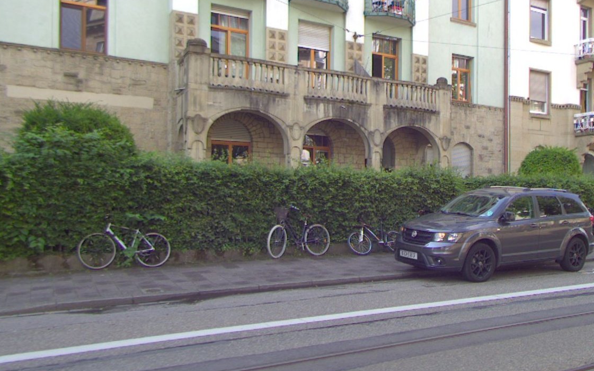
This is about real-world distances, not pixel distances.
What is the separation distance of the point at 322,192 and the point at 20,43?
376 inches

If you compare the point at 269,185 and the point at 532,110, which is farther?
the point at 532,110

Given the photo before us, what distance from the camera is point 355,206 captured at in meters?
12.9

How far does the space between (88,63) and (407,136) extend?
11495 mm

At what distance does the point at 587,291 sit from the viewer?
7713 mm

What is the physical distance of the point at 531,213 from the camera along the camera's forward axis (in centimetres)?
1010

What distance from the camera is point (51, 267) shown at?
981cm

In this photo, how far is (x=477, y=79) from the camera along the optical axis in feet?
74.1

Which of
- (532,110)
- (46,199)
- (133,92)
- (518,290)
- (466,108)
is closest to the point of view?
(518,290)

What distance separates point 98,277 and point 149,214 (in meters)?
2.12

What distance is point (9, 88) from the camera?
592 inches

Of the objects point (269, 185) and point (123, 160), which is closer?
point (123, 160)

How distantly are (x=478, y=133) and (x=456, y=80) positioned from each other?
247 centimetres

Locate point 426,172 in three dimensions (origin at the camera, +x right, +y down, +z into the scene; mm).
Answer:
(3504, -342, 13800)

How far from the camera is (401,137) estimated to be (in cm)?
2019

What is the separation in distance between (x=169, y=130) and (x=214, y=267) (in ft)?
24.9

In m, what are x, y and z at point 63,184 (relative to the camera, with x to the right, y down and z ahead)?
(-4.36, -0.02, 10.18)

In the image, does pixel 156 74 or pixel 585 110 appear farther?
pixel 585 110

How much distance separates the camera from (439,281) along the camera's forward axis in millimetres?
8872

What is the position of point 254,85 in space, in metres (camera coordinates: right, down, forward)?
(-1.24, -2.87, 15.75)

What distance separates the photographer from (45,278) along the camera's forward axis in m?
8.90

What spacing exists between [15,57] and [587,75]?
25030 millimetres

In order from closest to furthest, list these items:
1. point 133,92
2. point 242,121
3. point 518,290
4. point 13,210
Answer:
point 518,290
point 13,210
point 133,92
point 242,121
